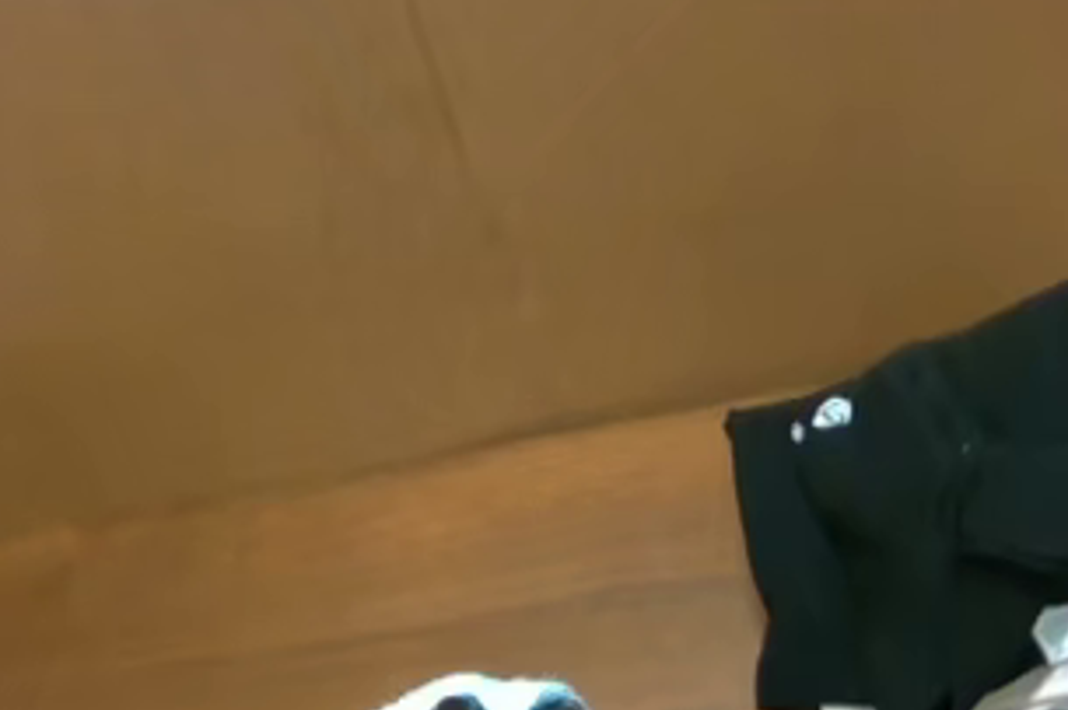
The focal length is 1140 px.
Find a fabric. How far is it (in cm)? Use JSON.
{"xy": [982, 487], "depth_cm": 57.4}
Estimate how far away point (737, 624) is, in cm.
74.0
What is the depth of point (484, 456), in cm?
91.5
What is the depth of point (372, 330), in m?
0.829
